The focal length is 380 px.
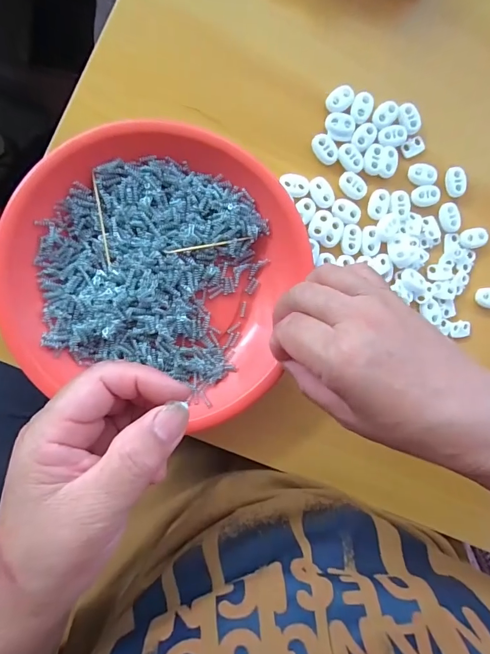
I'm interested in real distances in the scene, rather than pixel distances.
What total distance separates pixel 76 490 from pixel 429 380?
16.3 cm

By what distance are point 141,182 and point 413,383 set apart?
0.662 feet

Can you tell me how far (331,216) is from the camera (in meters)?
0.279

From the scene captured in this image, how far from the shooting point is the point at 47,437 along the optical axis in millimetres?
161

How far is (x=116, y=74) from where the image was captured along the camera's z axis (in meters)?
0.257

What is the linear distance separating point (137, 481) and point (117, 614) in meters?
0.129

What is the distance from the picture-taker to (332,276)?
0.212m

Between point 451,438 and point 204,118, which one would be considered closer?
point 451,438

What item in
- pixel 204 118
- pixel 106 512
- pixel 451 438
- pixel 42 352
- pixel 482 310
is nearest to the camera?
pixel 106 512

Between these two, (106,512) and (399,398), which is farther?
(399,398)

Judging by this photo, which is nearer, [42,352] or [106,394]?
[106,394]

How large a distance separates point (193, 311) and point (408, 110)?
21.8 centimetres

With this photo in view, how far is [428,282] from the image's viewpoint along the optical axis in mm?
295

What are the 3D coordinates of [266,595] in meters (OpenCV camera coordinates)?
(0.011, 0.134, 0.191)

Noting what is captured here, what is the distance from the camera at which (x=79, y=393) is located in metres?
0.166

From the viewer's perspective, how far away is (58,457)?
0.530 feet

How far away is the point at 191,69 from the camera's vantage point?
0.268 metres

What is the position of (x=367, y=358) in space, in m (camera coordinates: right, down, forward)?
(0.057, 0.014, 0.178)

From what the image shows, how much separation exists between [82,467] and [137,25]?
11.09 inches

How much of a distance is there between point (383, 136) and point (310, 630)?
0.312 m

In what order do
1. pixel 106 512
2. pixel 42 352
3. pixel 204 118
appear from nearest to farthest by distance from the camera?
1. pixel 106 512
2. pixel 42 352
3. pixel 204 118

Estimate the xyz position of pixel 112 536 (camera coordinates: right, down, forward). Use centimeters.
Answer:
(-5.5, 8.8, 16.0)

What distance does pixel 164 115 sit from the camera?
0.265m
